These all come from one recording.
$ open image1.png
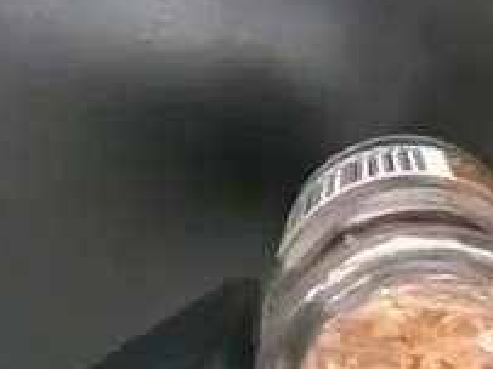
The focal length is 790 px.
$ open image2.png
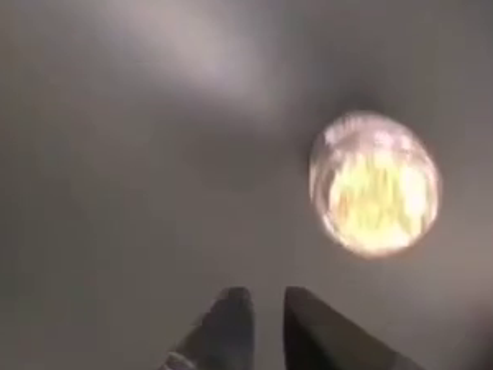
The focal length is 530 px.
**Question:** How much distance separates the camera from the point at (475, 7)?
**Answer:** 0.197 m

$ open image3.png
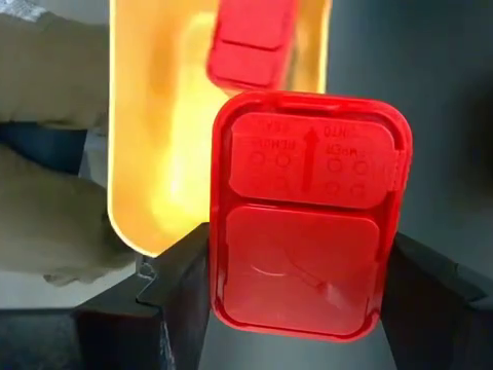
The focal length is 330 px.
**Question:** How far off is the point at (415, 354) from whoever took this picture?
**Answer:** 0.074 m

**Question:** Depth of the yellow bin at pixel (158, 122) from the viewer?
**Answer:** 0.274 m

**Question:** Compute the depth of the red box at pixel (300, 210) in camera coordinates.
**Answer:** 0.082 m

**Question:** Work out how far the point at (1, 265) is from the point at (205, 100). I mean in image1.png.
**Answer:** 0.047 m

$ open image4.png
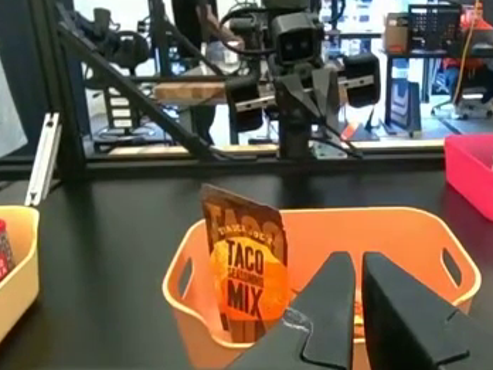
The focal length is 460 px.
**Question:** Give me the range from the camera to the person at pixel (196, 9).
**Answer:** 1.986 m

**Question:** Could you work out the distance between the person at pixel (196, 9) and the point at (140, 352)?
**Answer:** 1.835 m

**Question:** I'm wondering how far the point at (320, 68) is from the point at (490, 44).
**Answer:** 3.396 m

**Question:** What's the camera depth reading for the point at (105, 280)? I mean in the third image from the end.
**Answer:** 0.239 m

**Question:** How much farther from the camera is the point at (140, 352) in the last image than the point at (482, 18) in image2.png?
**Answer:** 0.171 m

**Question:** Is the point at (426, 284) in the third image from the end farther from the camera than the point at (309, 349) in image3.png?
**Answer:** no

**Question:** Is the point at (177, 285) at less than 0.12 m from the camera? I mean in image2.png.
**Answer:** no

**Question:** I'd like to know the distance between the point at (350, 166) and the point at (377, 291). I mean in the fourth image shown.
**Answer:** 0.699 m

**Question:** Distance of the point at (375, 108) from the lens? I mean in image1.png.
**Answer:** 0.131 m

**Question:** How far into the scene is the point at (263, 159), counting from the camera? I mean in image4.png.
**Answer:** 0.799 m

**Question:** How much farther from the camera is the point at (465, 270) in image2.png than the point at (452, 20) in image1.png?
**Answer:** 0.092 m

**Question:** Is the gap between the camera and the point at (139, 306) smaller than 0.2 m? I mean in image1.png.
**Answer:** yes

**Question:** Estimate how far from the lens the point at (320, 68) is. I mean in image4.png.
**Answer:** 0.554 m

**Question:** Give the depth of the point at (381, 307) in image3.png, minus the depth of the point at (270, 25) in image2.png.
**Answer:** -0.118 m

